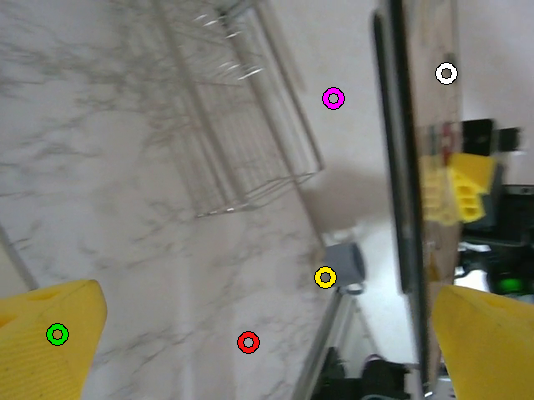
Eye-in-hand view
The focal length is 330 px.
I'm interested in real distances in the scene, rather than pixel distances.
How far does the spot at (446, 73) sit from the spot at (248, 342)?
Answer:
412 mm.
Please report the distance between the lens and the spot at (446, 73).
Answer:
231 mm.
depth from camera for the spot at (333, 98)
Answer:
731 mm.
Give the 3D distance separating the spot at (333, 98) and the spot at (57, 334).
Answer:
731 mm.
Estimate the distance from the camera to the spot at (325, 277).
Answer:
706 mm.
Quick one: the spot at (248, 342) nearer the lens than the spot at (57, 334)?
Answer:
No.
